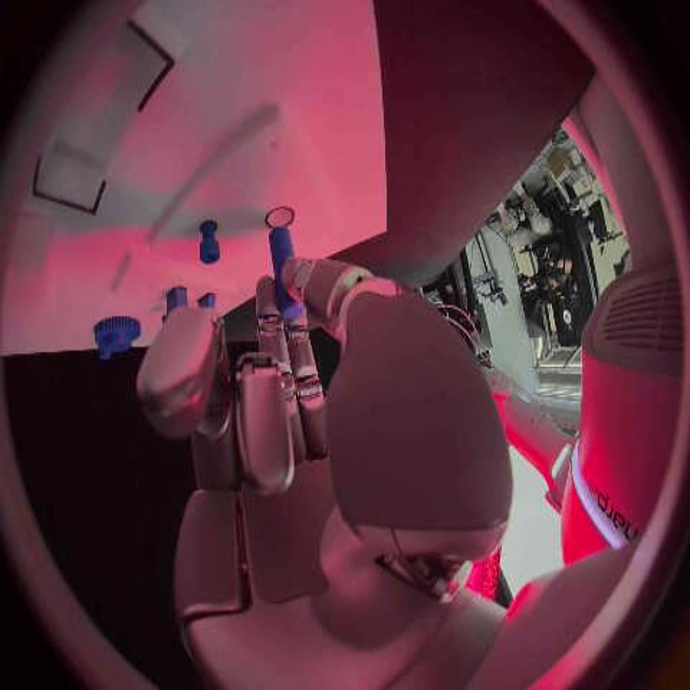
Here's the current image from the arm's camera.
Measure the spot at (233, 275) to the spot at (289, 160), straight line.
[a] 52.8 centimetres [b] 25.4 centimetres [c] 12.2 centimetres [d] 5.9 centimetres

c

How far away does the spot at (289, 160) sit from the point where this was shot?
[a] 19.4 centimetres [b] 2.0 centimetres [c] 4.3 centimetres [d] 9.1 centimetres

d

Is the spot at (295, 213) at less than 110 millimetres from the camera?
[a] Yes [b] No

b

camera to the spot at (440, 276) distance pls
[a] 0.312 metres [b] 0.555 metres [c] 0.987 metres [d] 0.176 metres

b

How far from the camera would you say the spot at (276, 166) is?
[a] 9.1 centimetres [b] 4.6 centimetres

a

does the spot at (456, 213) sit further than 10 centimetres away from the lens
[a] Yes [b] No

a

